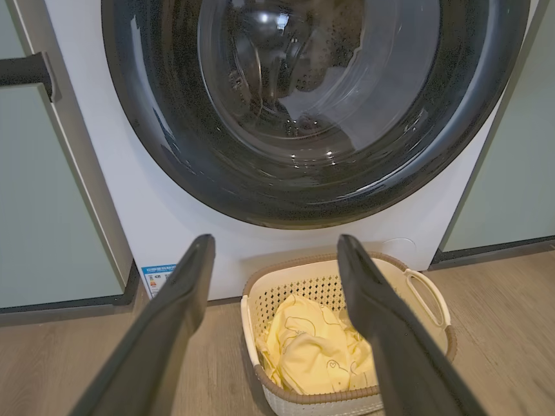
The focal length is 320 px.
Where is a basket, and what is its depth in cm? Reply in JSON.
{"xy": [318, 409], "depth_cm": 41.6}
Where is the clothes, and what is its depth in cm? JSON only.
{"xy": [312, 351], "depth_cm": 46.6}
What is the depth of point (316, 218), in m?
0.488
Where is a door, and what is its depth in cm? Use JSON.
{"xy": [176, 136], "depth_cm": 39.1}
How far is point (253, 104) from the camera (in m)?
0.429
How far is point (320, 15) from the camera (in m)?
0.374
